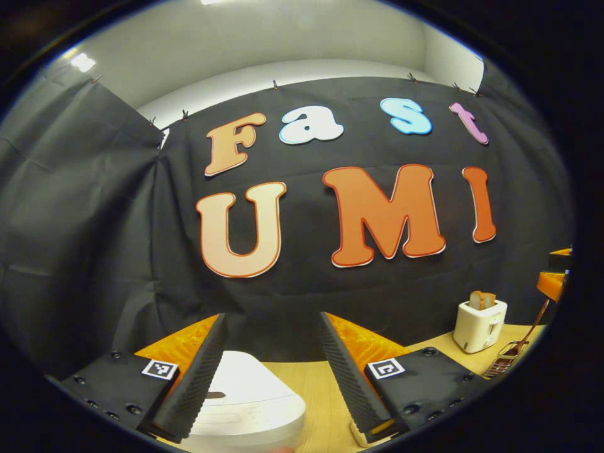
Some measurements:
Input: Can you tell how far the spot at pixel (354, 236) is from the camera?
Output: 381 millimetres
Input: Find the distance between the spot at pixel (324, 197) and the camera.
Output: 409 millimetres
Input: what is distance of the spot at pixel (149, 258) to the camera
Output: 502 millimetres
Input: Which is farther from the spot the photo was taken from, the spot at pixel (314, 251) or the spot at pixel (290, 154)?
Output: The spot at pixel (290, 154)
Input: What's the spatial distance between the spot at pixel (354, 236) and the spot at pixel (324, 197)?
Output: 109 millimetres
